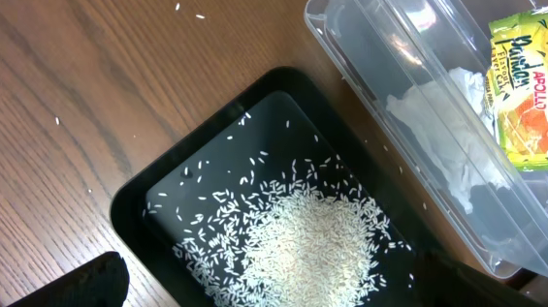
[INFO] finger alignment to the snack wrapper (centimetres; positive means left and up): -21.2, 1.8
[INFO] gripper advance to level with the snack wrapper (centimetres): 18.7
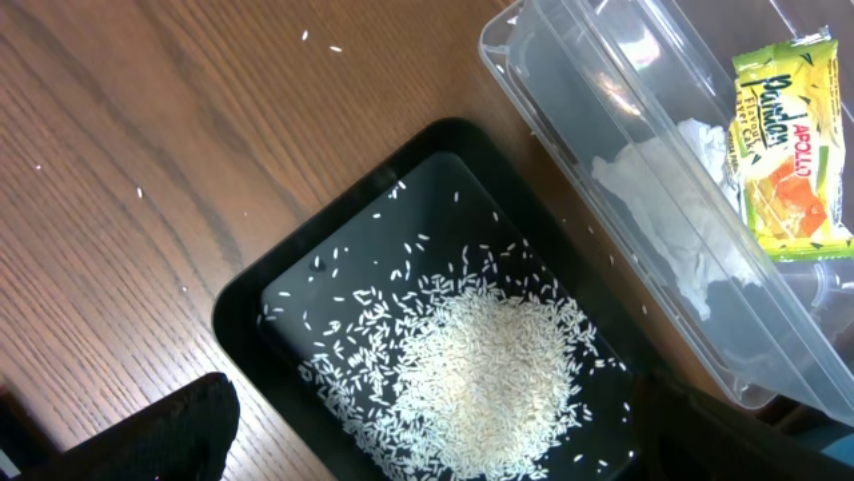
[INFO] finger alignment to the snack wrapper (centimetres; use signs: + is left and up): -21.2, 1.4
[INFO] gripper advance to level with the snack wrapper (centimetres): 18.7
